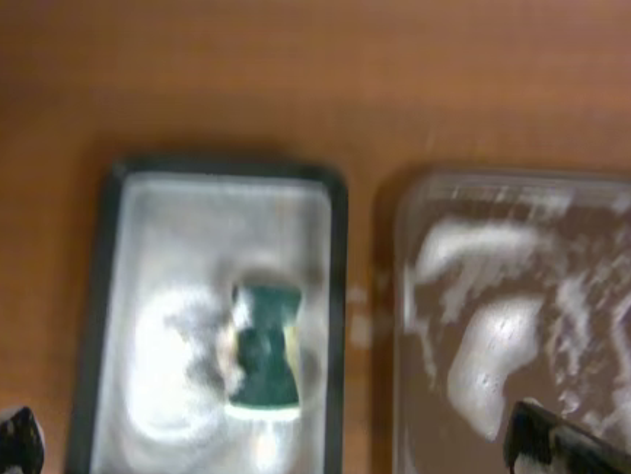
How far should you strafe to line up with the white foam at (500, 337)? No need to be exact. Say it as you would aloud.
Right eighteen centimetres

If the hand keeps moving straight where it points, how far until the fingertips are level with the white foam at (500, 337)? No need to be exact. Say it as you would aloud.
Twenty-four centimetres

